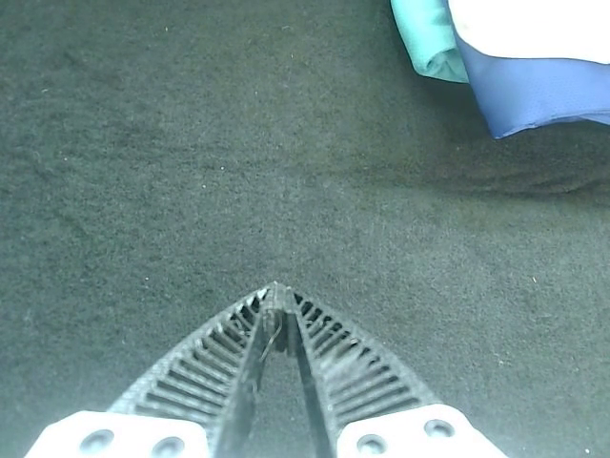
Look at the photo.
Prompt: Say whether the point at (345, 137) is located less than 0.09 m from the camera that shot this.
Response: no

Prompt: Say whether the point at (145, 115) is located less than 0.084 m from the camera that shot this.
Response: no

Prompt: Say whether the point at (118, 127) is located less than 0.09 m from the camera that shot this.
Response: no

